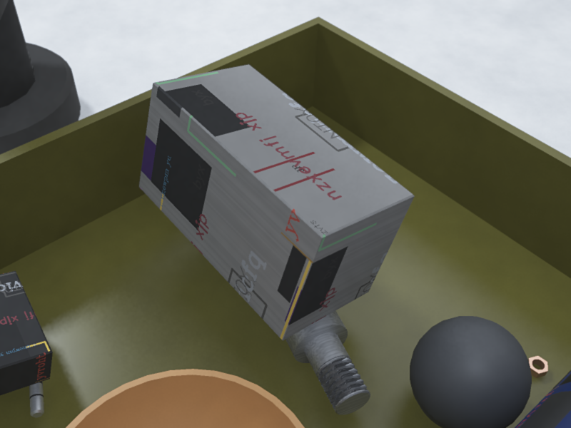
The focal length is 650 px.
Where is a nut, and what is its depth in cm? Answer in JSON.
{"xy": [539, 363], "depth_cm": 35.0}
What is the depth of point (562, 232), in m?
0.384
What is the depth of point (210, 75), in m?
0.350
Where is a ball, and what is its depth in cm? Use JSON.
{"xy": [470, 374], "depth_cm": 28.7}
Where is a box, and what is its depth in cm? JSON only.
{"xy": [268, 194], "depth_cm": 28.9}
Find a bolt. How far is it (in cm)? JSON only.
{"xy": [330, 362], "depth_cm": 32.1}
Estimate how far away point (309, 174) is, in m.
0.303
